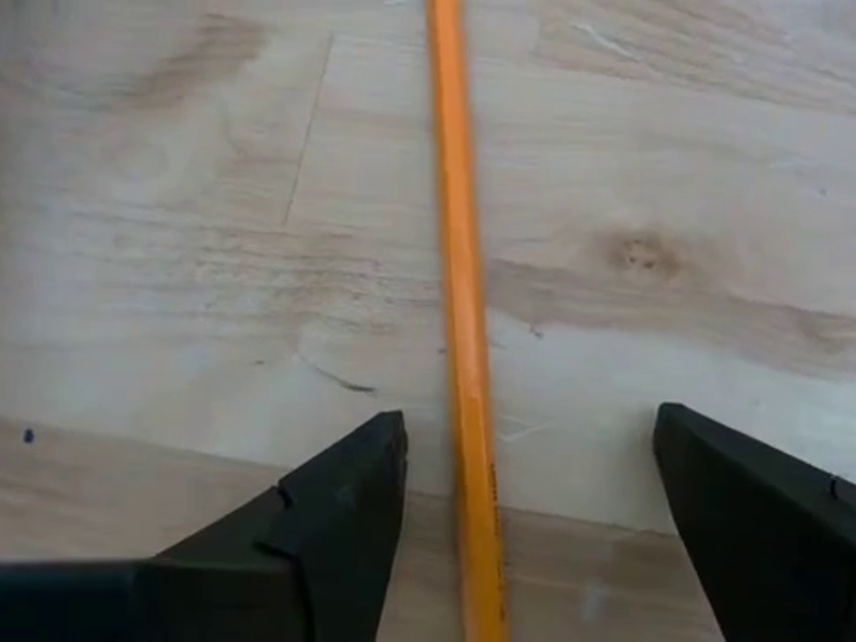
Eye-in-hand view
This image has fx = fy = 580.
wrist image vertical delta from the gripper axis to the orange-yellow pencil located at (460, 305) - 23 mm up
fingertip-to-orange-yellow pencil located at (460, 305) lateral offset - 12 mm left
